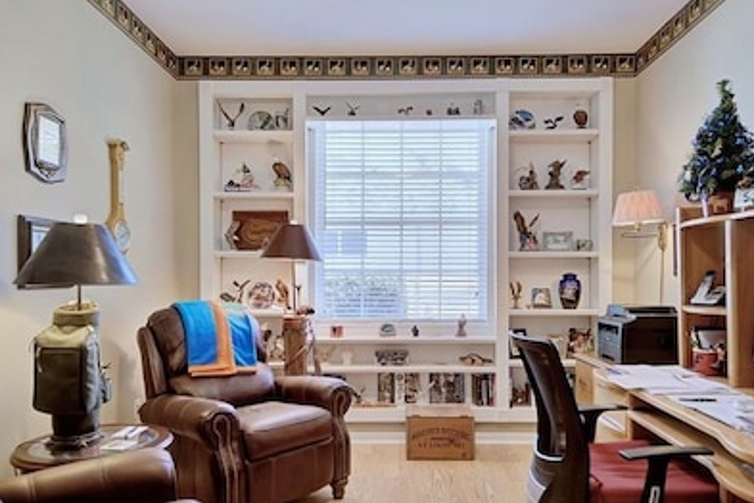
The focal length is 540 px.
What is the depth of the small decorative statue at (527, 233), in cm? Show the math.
Edge pixels: (521, 211), (521, 250)
Real size ~ 29.0 cm
Size in the image = 250 - 211 = 39 px
Distance from the camera = focal length * real size / size in the image = 540 * 29.0 / 39 = 401.5 cm
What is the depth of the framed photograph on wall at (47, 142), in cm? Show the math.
Edge pixels: (44, 102), (43, 183)
Real size ~ 36.3 cm
Size in the image = sqrt((44 - 43)**2 + (183 - 102)**2) = 81 px
Distance from the camera = focal length * real size / size in the image = 540 * 36.3 / 81 = 242.0 cm
